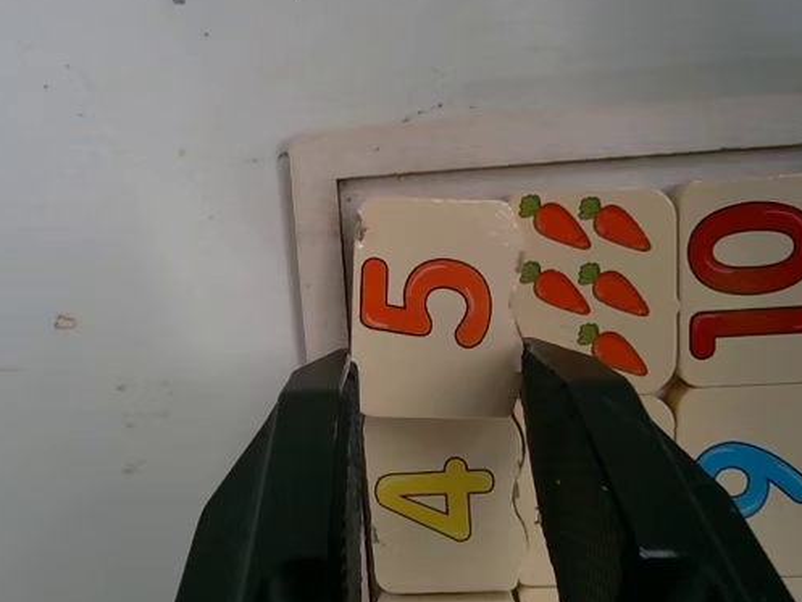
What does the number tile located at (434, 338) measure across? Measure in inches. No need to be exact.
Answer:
1 in
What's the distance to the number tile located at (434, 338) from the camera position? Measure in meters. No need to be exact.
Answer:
0.10 m
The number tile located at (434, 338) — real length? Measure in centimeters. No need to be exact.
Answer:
3 cm
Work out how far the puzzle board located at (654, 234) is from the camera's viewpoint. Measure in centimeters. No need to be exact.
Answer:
11 cm
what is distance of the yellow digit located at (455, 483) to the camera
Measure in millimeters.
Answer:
114 mm
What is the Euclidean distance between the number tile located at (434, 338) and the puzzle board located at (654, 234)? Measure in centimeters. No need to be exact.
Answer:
4 cm
